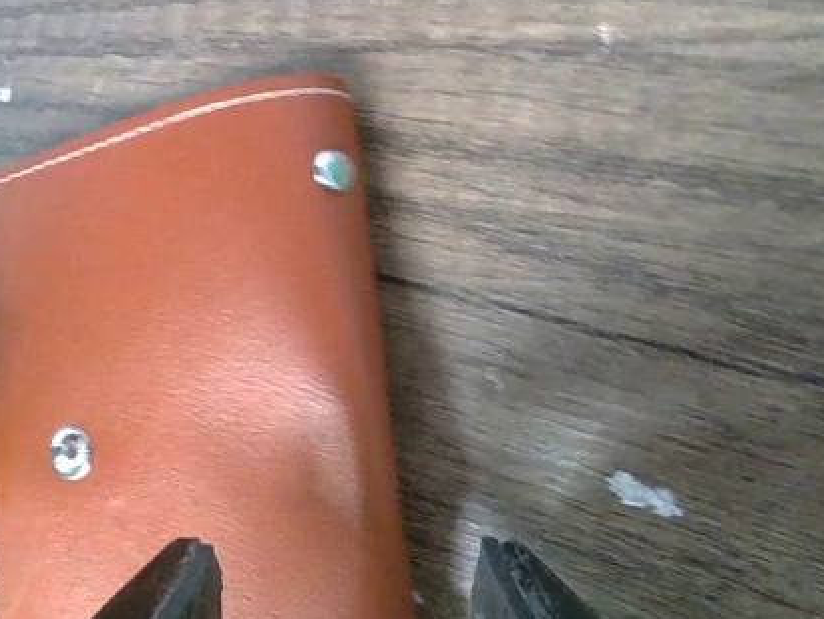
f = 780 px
> How far does the card holder at [168, 289] sit to either side of the jaws? Use cm. Leave out the unit. Use signs: + is right.
-2.8
> Say the depth of the card holder at [168, 289]. Use cm. Leave out the unit.
12.1
> Figure out if the end effector must move up or down in its own image frame to point at the card holder at [168, 289].
up
